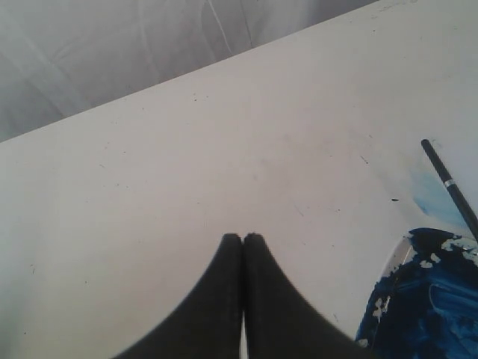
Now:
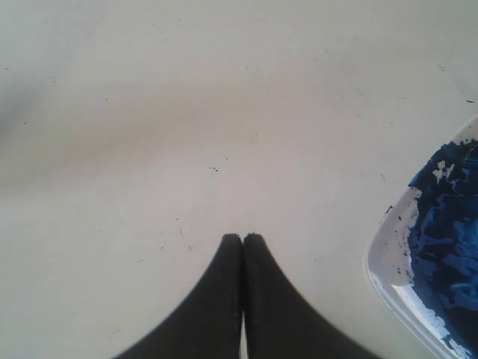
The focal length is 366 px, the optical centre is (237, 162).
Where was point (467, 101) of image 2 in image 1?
[393, 200]
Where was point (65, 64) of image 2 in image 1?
[37, 243]
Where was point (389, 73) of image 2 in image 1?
[322, 179]
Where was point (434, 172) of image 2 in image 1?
[374, 313]
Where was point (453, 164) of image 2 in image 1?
[389, 296]
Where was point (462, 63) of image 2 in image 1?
[382, 148]
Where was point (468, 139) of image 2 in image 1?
[396, 266]
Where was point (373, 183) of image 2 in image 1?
hidden
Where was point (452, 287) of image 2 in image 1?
out of view
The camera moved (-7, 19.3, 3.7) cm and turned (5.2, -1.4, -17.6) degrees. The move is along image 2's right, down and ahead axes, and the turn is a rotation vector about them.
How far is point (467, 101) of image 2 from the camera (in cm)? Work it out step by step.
In image 1: (393, 200)
Lens distortion: small
Without the rotation = (393, 200) rotated by (-5.2, 1.4, 17.6) degrees = (382, 283)
Shift in y = 283 - 101 = 182 px
Pixels from centre = 283 - 162 = 121 px
Depth = (focal length * move down - pixels from centre * move ahead) / shift = (366 * 19.3 - 121 * 3.7) / 182 = (7063.8 - 447.7) / 182 = 6616.1 / 182 = 36.4 cm
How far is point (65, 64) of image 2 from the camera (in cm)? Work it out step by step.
In image 1: (37, 243)
Lens distortion: small
Without the rotation = (37, 243) rotated by (-5.2, 1.4, 17.6) degrees = (25, 213)
Shift in y = 213 - 64 = 149 px
Pixels from centre = 213 - 162 = 51 px
Depth = (focal length * move down - pixels from centre * move ahead) / shift = (366 * 19.3 - 51 * 3.7) / 149 = (7063.8 - 188.7) / 149 = 6875.1 / 149 = 46.1 cm
